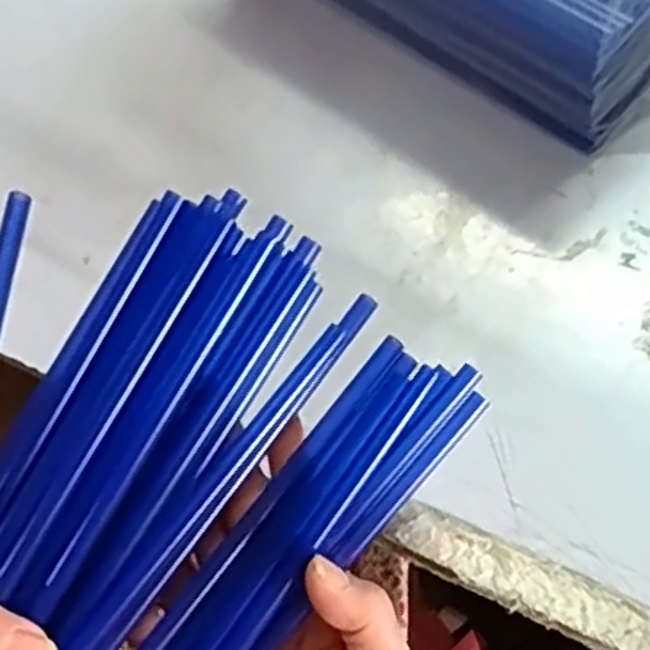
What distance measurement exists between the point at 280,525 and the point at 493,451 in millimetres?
113

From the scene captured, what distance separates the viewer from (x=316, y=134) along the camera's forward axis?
0.465 meters

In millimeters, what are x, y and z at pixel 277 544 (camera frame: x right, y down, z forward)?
(-17, 81, 294)

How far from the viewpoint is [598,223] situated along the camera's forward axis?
1.359ft

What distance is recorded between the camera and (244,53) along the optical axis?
19.48 inches

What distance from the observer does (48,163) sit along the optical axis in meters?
0.475

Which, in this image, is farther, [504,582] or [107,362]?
[504,582]

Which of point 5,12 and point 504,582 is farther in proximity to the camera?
point 5,12

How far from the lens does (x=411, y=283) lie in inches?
16.12

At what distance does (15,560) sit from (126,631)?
0.045 m

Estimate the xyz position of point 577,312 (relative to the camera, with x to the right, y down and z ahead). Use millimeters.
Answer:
(125, -5, 390)

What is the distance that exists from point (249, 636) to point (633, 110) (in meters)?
0.332

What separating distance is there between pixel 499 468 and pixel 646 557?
0.074 m

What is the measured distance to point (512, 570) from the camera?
33.4cm

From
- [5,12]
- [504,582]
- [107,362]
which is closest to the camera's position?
[107,362]

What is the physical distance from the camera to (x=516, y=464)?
0.358m

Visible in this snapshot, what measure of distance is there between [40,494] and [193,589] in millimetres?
63

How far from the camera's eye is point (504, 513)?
351mm

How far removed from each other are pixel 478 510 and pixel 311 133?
23.2 cm

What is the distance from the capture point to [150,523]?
29.1 cm

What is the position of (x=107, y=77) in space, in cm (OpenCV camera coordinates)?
(-12.1, -13.8, 48.9)

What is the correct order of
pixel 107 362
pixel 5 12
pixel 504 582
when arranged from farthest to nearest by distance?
pixel 5 12
pixel 504 582
pixel 107 362
